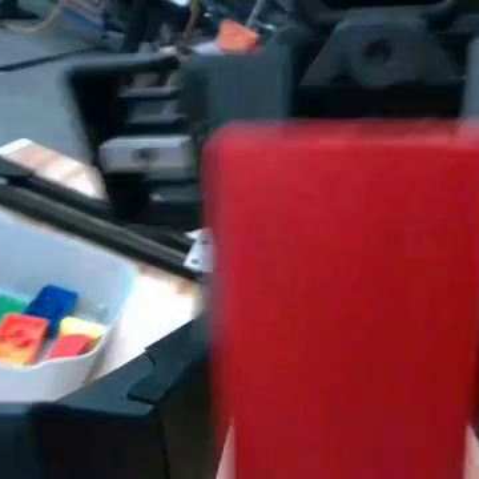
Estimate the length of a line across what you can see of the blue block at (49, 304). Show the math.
Real size ≈ 3.5 cm
Opposite edges: (38, 294), (64, 316)
Size in pixels = √((64 - 38)² + (316 - 294)²) = 34 px
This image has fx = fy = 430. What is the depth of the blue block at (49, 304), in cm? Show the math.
Depth = focal length × real size / size in pixels = 430 × 3.5 / 34 = 44.3 cm
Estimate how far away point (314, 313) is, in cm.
6.8
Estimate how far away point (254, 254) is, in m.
0.066
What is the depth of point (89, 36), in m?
3.616
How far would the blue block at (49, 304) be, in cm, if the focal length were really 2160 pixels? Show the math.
Depth = focal length × real size / size in pixels = 2160 × 3.5 / 34 = 222.4 cm
